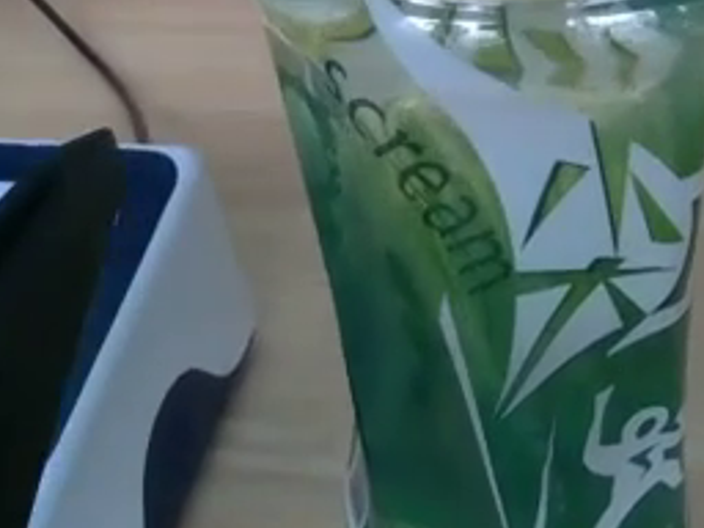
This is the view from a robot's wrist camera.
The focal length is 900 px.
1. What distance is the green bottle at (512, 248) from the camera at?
107 mm
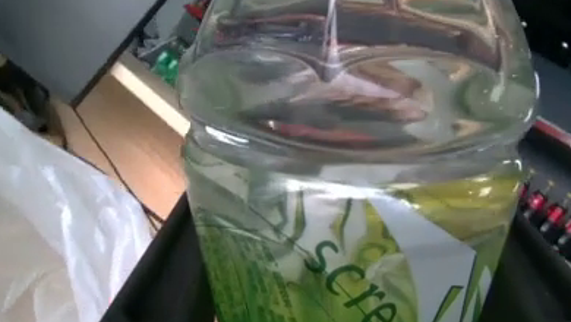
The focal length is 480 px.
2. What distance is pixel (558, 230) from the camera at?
2110 mm
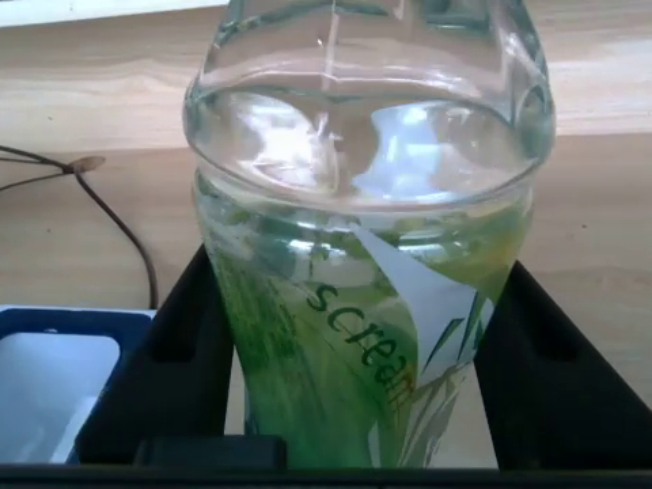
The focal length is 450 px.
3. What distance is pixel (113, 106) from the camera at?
519 mm
